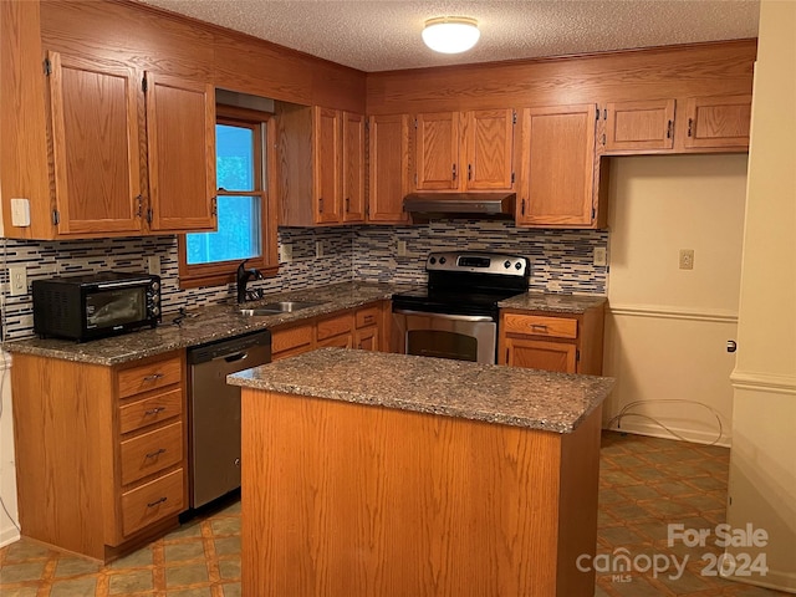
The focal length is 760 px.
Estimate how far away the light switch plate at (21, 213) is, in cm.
303.3
